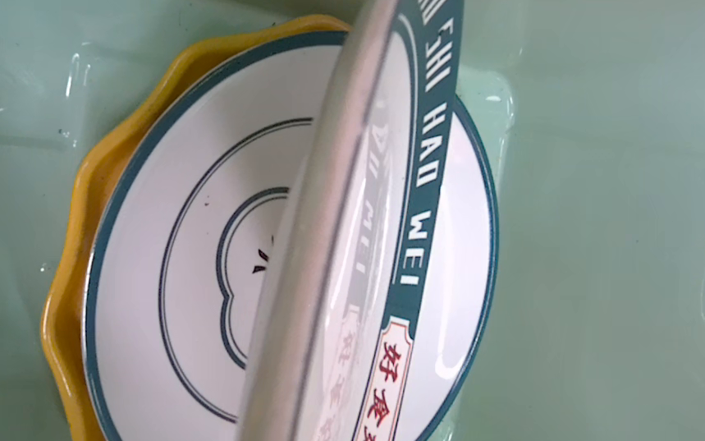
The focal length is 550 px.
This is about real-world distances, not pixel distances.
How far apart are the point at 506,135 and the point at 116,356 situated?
223 millimetres

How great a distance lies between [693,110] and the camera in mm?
246

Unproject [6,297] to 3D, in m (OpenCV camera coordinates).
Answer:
(-0.121, 0.026, 0.173)

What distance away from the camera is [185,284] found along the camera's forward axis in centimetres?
18.3

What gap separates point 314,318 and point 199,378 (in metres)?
0.133

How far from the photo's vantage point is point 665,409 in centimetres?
25.9

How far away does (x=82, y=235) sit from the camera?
158 millimetres

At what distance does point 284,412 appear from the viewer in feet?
0.240

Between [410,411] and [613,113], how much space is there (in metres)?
0.151

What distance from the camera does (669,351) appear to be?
25.9 centimetres

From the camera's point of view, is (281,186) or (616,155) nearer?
(281,186)

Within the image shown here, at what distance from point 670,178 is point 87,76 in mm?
234

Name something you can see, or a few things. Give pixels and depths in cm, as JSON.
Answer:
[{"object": "yellow scalloped plate", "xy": [78, 243], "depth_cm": 15.8}, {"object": "lettered plate", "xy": [410, 206], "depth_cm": 17.6}, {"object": "emblem plate", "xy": [197, 243], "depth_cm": 18.2}]

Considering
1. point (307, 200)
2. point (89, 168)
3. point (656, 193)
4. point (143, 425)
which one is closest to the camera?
point (307, 200)

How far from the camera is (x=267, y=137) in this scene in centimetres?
18.4

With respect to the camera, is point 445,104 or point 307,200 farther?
point 445,104

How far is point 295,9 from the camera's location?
20.4 centimetres

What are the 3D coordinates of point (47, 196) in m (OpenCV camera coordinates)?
(-0.107, -0.007, 0.174)
